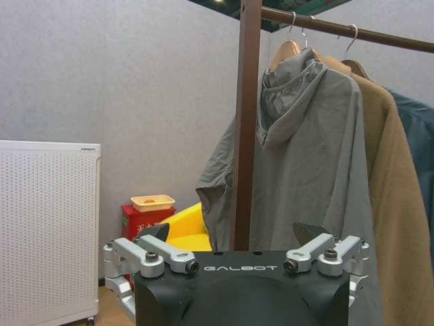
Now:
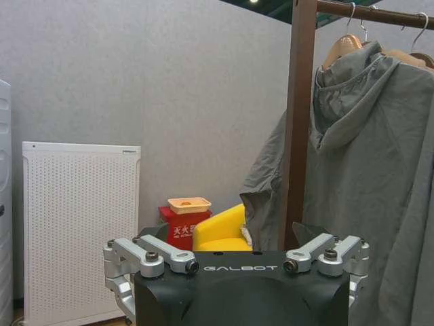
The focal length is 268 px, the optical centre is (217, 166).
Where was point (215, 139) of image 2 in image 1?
[179, 137]
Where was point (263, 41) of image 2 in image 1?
[225, 40]
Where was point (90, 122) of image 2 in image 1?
[45, 119]
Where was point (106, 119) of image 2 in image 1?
[63, 115]
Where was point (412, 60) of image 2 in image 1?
[341, 66]
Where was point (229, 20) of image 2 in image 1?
[191, 18]
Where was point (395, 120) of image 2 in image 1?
[324, 119]
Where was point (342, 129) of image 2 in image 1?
[282, 127]
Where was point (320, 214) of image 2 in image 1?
[268, 205]
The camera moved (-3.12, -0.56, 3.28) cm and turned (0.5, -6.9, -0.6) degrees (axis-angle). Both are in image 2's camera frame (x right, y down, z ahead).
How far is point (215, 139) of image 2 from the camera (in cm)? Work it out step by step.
In image 1: (179, 137)
Lens distortion: small
Corrected for the turn = (179, 137) rotated by (-0.5, 6.9, 0.6) degrees = (212, 139)
Parallax in x = 212 - 215 = -3 px, too small to triangulate
Estimated depth ≈ 216.8 cm
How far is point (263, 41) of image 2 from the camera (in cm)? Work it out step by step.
In image 1: (225, 40)
Lens distortion: small
Corrected for the turn = (225, 40) rotated by (-0.5, 6.9, 0.6) degrees = (259, 42)
Parallax in x = 259 - 263 = -4 px, too small to triangulate
Estimated depth ≈ 227.1 cm
